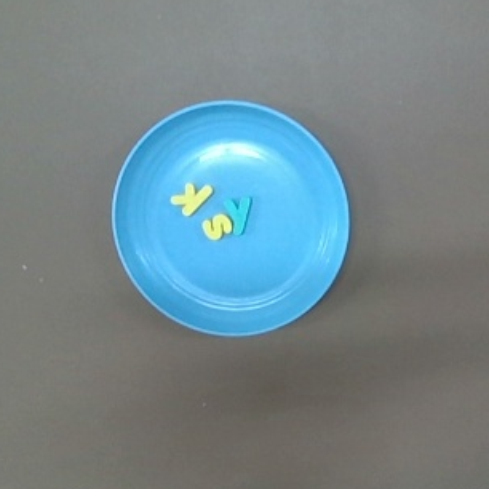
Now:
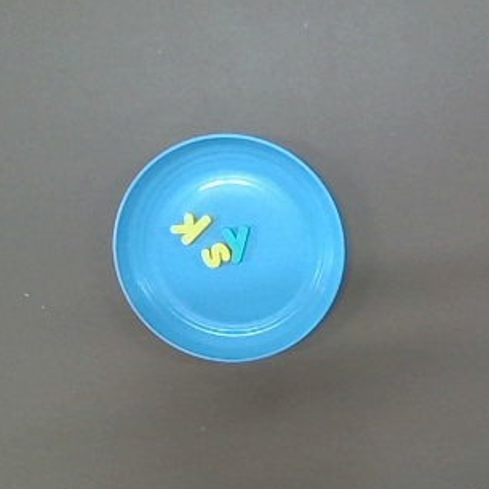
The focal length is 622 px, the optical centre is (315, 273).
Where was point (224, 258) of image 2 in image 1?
[226, 229]
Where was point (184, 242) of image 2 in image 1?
[185, 213]
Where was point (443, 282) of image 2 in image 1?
[450, 255]
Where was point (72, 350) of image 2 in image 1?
[71, 324]
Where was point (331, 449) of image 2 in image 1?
[334, 426]
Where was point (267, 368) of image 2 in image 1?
[270, 343]
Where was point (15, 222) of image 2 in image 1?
[12, 193]
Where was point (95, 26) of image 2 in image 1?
out of view
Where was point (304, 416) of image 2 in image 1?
[307, 392]
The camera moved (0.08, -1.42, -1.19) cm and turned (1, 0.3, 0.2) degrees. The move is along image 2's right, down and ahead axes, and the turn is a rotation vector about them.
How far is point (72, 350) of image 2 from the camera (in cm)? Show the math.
Match in image 1: (71, 324)
Lens distortion: small
With the camera's turn undone = (71, 324) rotated by (-1, -0.3, -0.2) degrees = (67, 336)
Shift in y = 336 - 350 = -14 px
Pixels from centre = 336 - 273 = 63 px
Depth = (focal length × move down - pixels from centre × move ahead) / shift = (622 × (-1.42) - 63 × (-1.19)) / (-14) = (-883.24 - (-74.97)) / (-14) = -808.27 / (-14) = 57.7 cm
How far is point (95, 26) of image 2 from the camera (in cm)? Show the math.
Match in image 1: out of view, so can't triangulate
Estimated depth ≈ 51.5 cm
